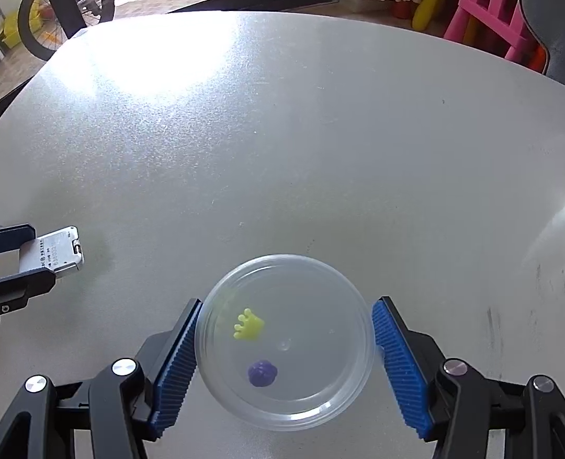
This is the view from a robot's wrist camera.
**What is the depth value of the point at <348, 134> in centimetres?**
24.3

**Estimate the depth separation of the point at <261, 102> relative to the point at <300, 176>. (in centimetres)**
3.8

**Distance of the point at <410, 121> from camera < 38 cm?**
Yep

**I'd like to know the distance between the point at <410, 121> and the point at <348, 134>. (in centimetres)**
5.9

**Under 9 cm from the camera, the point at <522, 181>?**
Nope

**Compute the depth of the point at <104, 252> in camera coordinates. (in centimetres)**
21.3

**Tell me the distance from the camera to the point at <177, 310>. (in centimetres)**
19.1

